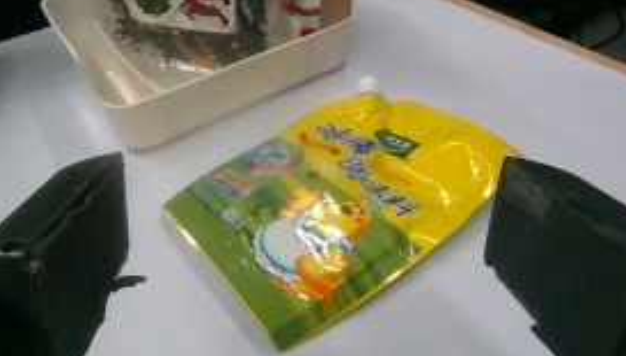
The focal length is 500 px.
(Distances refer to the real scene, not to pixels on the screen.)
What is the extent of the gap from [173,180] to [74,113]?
0.14 metres

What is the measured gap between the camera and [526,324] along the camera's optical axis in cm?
27.2

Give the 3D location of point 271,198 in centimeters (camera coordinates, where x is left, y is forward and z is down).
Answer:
(2.6, 30.7, 1.3)

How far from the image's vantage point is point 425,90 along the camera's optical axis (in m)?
0.42

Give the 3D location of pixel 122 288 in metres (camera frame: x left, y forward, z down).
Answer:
(0.113, 0.287, 0.065)

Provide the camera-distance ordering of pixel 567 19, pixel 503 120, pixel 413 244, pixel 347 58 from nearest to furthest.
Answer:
pixel 413 244, pixel 503 120, pixel 347 58, pixel 567 19

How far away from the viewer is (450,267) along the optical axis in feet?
0.98

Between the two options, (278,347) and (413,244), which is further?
(413,244)

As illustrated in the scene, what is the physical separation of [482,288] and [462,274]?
1.3cm

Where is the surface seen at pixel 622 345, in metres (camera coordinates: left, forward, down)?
(-0.042, 0.073, 0.023)

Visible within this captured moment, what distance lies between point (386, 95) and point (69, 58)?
32.1cm

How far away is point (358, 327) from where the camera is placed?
0.27 metres

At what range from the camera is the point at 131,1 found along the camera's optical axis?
362 mm

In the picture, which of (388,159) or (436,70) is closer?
(388,159)

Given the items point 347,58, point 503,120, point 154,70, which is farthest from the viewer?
point 347,58

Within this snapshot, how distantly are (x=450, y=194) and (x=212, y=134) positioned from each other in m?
0.18

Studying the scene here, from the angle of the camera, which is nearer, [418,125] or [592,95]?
[418,125]

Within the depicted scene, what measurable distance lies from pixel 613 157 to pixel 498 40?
165mm

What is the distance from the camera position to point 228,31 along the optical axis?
366 millimetres

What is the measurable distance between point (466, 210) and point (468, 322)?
0.07 meters

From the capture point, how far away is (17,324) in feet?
0.20

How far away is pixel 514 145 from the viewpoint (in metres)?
0.37

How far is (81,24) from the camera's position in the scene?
408 millimetres
